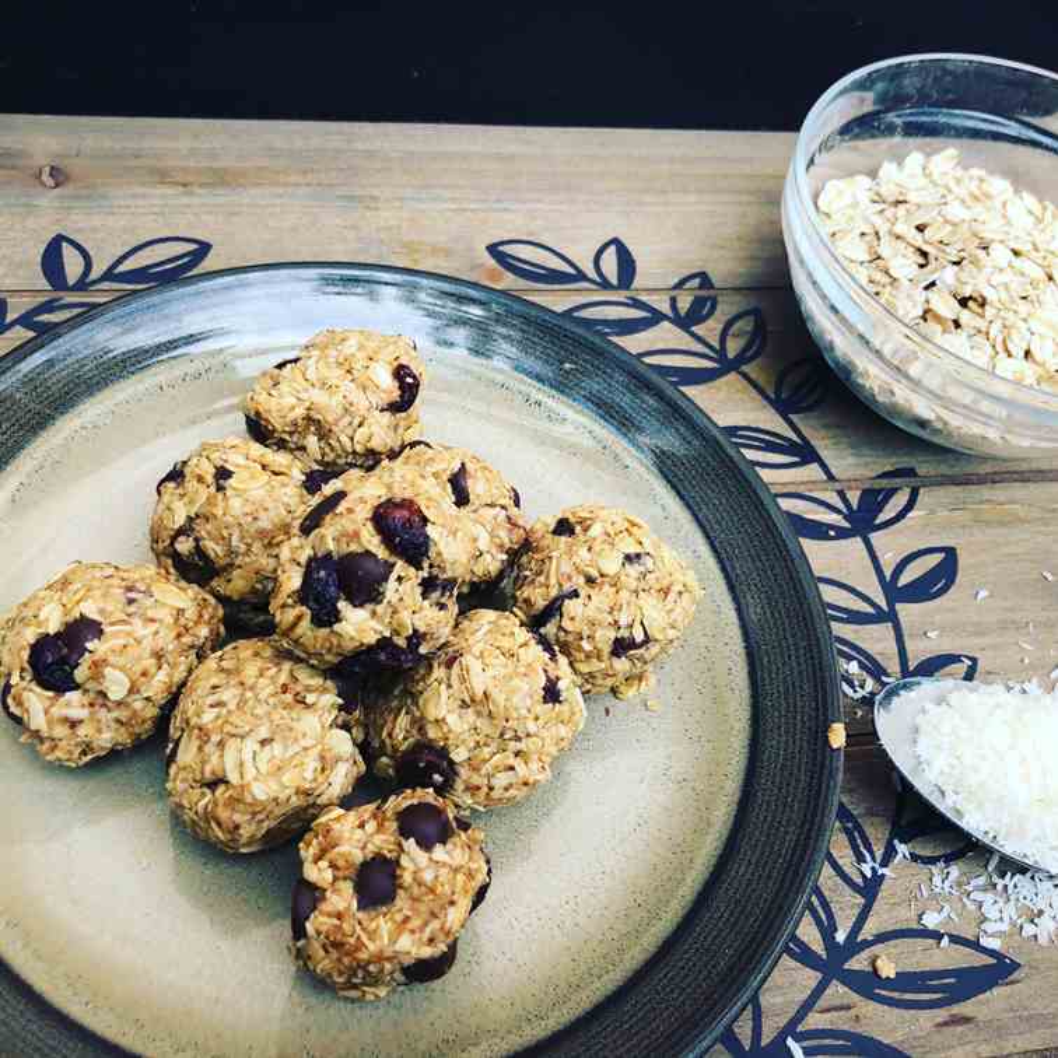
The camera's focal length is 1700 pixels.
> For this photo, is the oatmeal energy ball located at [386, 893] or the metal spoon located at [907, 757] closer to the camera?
The oatmeal energy ball.
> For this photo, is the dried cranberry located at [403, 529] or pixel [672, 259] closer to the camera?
The dried cranberry located at [403, 529].
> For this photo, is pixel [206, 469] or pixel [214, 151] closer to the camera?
Pixel [206, 469].
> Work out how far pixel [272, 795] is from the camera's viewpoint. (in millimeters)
300 mm.
